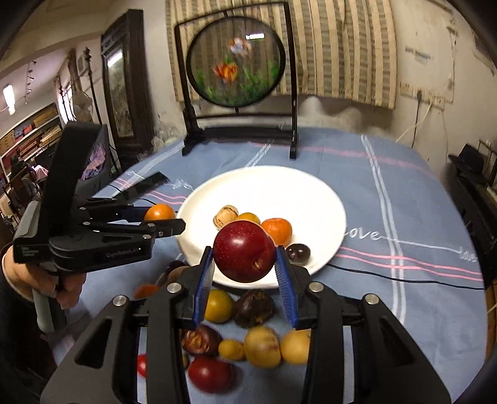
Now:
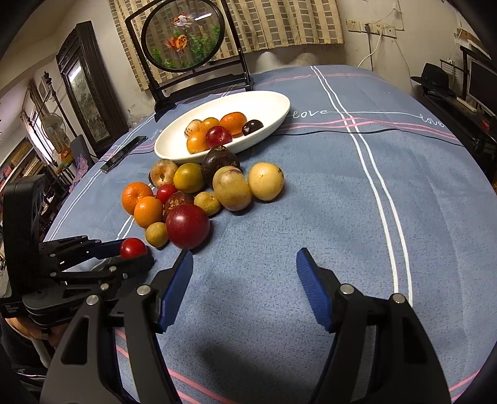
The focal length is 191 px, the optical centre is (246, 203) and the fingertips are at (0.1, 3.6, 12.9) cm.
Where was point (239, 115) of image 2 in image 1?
[286, 226]
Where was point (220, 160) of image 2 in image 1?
[256, 310]
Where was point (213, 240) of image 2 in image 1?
[234, 388]
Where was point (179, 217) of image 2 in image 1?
[203, 370]
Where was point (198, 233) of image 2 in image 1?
[221, 386]
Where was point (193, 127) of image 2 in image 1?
[226, 221]
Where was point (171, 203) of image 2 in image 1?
[193, 336]
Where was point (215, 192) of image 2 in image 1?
[244, 348]
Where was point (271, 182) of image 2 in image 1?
[303, 360]
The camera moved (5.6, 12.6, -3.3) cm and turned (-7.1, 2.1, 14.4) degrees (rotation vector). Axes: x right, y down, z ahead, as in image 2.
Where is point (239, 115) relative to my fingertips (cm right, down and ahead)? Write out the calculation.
Same point in image 1: (286, 226)
Lens distortion: too large to triangulate
Estimated depth: about 27.7 cm
Right of the camera: about -1.0 cm
Down from the camera: about -13.7 cm
Offset = (right, down, depth) - fingertips = (-1.0, -13.7, 27.7) - (0.1, 3.6, 12.9) = (-1.1, -17.3, 14.8) cm
Between the fingers? no
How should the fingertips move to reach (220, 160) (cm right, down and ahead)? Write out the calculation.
Same point in image 1: (256, 310)
Lens distortion: too large to triangulate
Estimated depth: about 20.9 cm
Right of the camera = (x - centre x) * depth / focal length = (220 - 246) * 20.9 / 191 = -2.8 cm
Down from the camera = (y - centre y) * depth / focal length = (160 - 203) * 20.9 / 191 = -4.7 cm
Offset = (right, down, depth) - fingertips = (-2.8, -4.7, 20.9) - (0.1, 3.6, 12.9) = (-2.9, -8.3, 8.0) cm
Between the fingers? no
